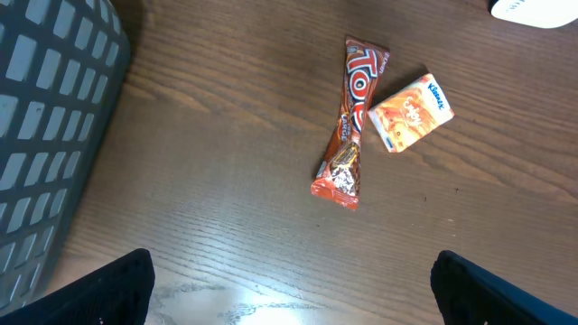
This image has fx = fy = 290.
Prompt: Looking through the gripper camera, what's the vertical distance between the gripper's aim line and the grey plastic basket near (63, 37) in centimeters? Round it.
Response: up by 6cm

Prompt: The grey plastic basket sits on which side of the fingers, left or right?
Response: left

Prompt: Side of the orange box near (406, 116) with respect to the end effector: left or right?
Response: right

